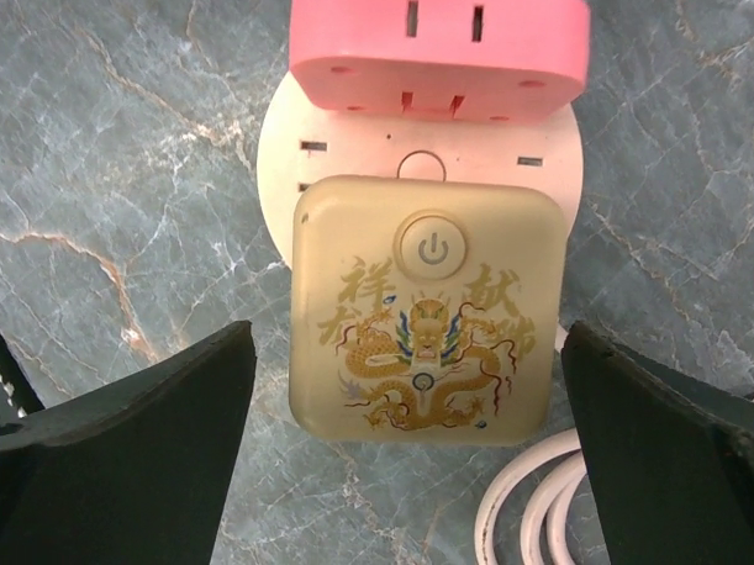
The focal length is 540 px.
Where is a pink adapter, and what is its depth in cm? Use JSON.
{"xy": [437, 78], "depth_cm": 11.3}
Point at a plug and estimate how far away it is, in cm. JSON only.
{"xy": [418, 47], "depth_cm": 10.4}
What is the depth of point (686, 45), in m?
0.19
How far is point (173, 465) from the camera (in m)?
0.10
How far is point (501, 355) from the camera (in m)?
0.11
